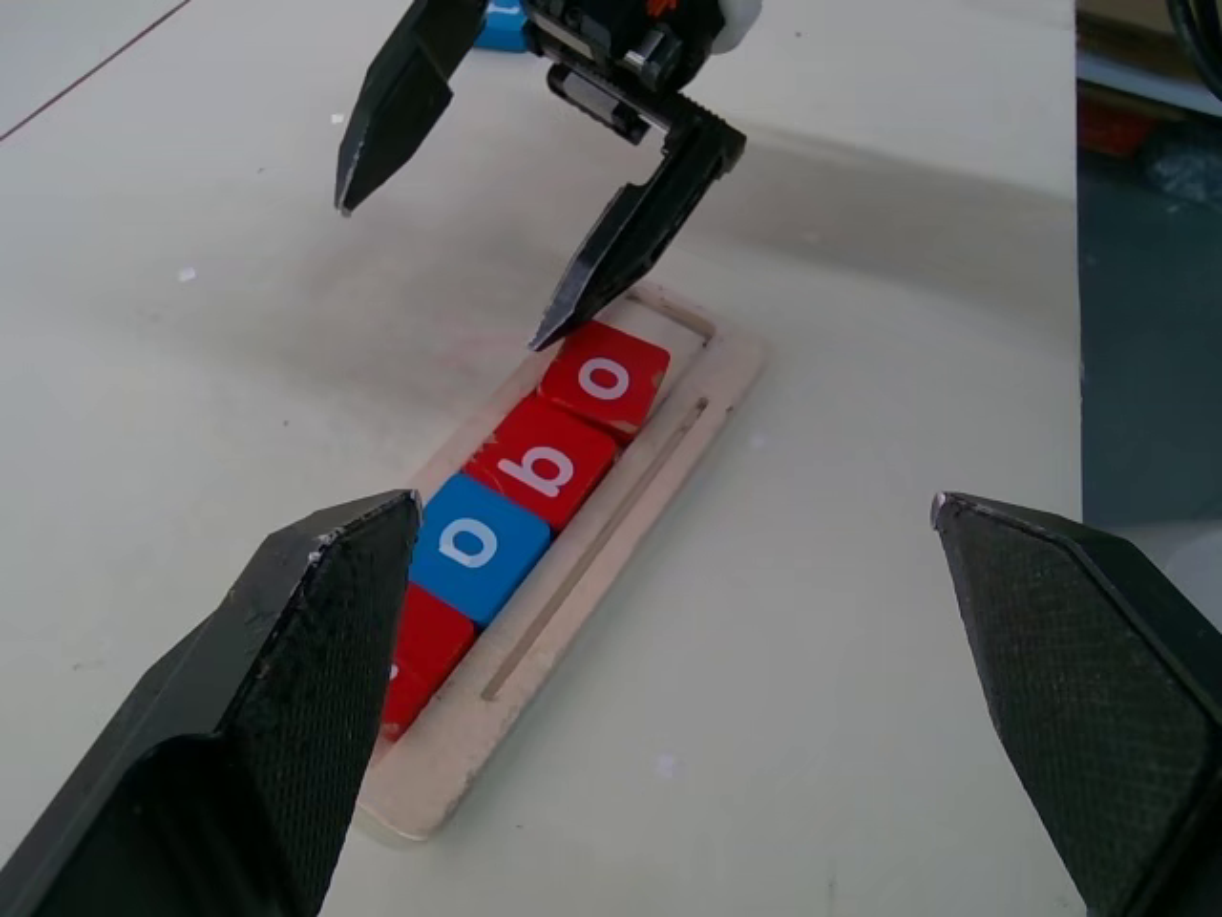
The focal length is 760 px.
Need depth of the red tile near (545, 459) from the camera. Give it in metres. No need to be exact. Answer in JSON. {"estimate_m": 0.20}
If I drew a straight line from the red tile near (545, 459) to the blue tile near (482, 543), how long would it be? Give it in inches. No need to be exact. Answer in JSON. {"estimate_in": 1}
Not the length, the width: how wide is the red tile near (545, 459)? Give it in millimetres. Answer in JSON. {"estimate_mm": 31}
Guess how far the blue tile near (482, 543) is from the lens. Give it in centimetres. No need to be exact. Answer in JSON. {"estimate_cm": 19}
